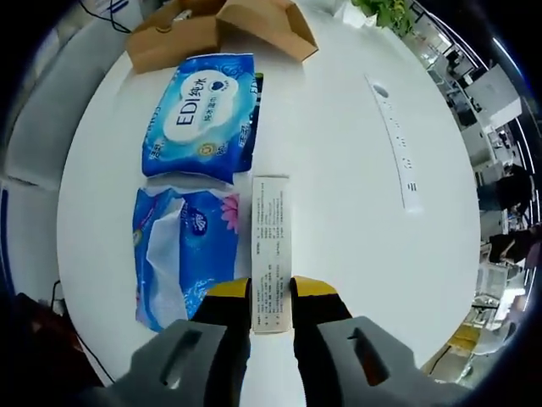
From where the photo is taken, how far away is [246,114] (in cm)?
15.9

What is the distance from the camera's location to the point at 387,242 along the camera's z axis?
0.203m

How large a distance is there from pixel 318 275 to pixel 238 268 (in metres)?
0.086

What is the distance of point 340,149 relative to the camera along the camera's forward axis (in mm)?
216

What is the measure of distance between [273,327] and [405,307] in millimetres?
254

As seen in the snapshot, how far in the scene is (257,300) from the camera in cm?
9.8

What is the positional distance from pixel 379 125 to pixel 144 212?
34.6cm

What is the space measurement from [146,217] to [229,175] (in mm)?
82

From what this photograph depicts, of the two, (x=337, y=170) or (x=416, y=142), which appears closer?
(x=337, y=170)

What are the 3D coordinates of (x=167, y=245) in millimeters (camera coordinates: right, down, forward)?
(-70, 31, 103)

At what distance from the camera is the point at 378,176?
0.219 meters

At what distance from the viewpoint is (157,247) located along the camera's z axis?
3.98 inches

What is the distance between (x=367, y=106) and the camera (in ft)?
0.814

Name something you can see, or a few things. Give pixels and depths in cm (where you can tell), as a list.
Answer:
- box (220, 30)
- blue-and-white wipes pack (201, 114): 15.4 cm
- white power strip (395, 141): 24.4 cm
- long white printed carton (271, 250)

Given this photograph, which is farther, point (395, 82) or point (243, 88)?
point (395, 82)

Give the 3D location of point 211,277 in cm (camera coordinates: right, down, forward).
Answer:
(-4.2, 5.5, 11.2)

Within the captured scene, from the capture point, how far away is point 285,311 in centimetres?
9.8

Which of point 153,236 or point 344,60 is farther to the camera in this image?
point 344,60
